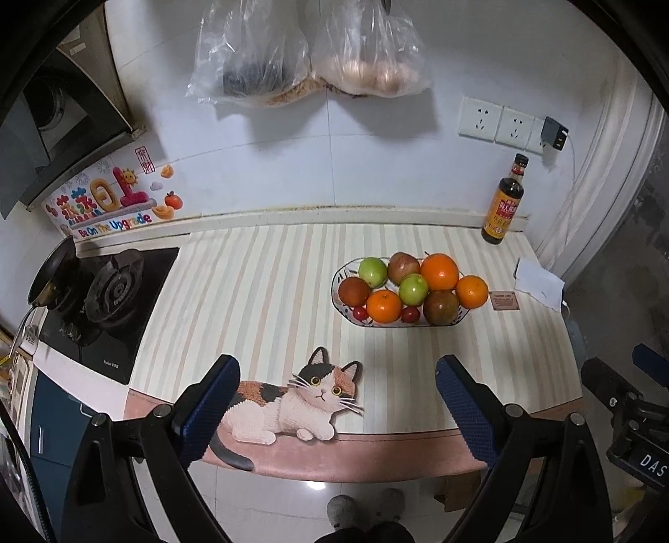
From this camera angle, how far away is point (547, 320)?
1.402ft

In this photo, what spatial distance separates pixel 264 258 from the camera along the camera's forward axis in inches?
22.39

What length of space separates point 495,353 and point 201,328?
57.9 cm

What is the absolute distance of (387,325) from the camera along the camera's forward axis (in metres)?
0.44

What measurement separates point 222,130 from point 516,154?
24.28 inches

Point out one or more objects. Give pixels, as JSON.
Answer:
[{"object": "colourful strip", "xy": [105, 205]}]

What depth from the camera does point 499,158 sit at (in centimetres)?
43.6

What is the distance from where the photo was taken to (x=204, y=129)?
1.355ft

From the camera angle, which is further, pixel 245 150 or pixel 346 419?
pixel 245 150

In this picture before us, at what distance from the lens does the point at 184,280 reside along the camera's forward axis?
0.55 meters

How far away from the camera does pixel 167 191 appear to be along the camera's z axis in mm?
541

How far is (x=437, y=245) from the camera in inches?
22.19

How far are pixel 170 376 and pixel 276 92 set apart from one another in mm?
544

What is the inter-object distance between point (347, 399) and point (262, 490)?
91.9 cm

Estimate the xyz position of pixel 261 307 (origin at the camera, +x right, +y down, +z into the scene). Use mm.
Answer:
(-150, 46, 493)

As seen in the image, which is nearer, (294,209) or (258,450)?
(258,450)

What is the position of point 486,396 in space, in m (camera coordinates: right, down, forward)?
(0.054, 0.041, 0.076)
